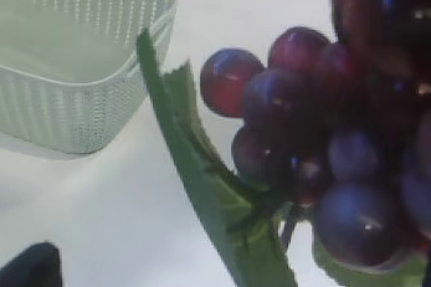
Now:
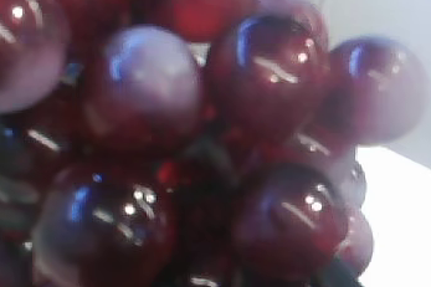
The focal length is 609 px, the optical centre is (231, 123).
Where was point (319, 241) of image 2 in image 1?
moved
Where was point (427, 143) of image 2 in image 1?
out of view
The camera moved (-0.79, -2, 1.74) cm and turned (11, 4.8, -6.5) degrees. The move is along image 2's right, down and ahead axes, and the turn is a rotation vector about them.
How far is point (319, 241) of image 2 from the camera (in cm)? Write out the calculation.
Same point in image 1: it moved, so can't triangulate
Estimated depth ~ 9.0 cm
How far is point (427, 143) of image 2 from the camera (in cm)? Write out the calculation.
Same point in image 1: out of view, so can't triangulate
Estimated depth ~ 123.4 cm
